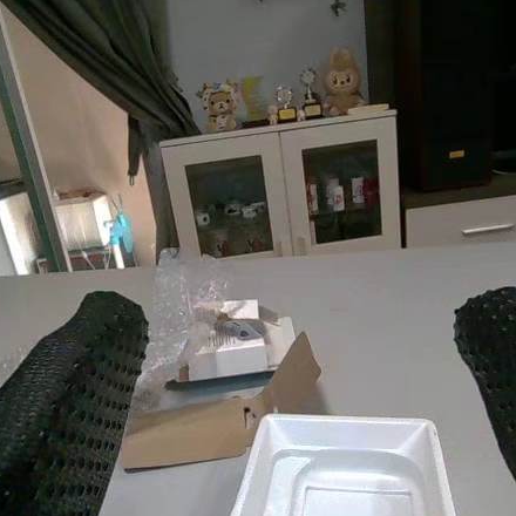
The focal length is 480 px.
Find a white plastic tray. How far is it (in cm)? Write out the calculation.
Pixel: (337, 487)
Edges: (240, 487), (448, 487)
Size in pixels = 448 - 240 = 208 px
Physical size: about 10.3 cm
Distance = focal length * physical size / size in pixels = 480 * 10.3 / 208 = 23.8 cm
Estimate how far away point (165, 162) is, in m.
1.314
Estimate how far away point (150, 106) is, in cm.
148.9
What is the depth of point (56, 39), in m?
1.416
